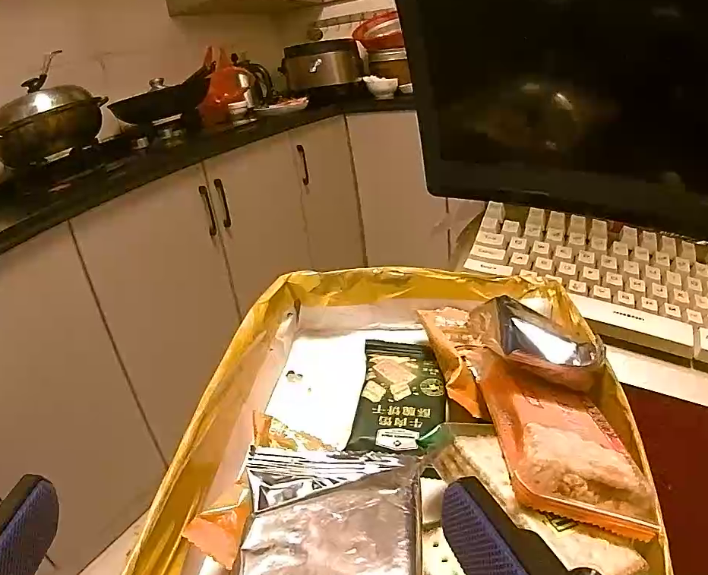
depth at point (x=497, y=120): 37.3 cm
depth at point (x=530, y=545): 8.1 cm
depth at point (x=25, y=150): 84.7 cm
